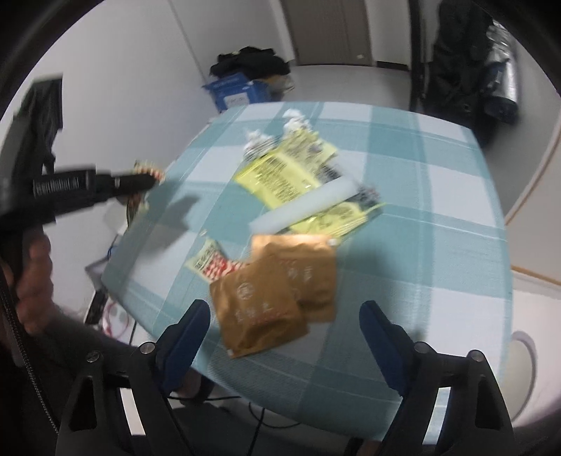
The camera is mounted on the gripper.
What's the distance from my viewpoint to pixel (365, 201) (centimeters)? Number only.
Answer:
17.2
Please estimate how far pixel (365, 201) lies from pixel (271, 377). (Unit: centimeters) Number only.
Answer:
15.5
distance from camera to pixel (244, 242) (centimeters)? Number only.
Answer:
18.8
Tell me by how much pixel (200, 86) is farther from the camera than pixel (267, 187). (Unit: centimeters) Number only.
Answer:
72.3
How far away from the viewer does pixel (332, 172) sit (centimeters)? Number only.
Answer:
19.9
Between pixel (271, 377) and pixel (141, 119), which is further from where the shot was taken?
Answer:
pixel (141, 119)
